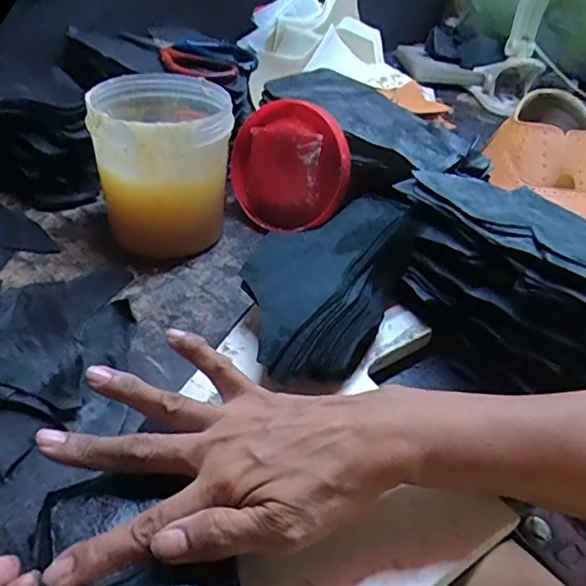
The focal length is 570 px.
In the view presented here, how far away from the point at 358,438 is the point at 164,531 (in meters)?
0.100

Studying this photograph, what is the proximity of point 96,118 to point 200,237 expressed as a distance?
5.13 inches

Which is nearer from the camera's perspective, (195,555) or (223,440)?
(195,555)

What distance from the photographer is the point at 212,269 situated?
510mm

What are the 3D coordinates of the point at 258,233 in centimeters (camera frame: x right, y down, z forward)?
(-3.4, -5.9, 56.0)

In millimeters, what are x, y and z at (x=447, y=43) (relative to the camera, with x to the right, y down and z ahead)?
(272, -439, 994)

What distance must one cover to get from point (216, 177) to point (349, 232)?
133 millimetres

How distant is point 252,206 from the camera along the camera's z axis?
0.564 m

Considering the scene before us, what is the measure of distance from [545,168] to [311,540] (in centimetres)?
51.1

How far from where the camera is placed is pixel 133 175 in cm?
46.0

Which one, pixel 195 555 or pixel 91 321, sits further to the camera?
pixel 91 321

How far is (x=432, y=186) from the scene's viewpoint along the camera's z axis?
0.445 metres

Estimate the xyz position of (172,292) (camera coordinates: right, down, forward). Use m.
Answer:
(-0.102, 0.000, 0.481)

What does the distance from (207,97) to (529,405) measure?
37.9 cm

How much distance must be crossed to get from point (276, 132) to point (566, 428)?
1.177ft

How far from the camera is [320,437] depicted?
27.7cm

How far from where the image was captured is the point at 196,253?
52.1 centimetres

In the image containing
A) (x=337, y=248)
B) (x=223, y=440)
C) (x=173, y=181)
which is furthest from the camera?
(x=173, y=181)

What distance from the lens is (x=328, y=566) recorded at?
0.937ft

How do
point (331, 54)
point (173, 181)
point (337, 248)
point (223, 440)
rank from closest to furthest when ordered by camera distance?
1. point (223, 440)
2. point (337, 248)
3. point (173, 181)
4. point (331, 54)

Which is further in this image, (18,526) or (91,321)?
(91,321)

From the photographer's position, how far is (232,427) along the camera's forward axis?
11.59 inches

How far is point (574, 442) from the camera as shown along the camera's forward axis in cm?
28.3
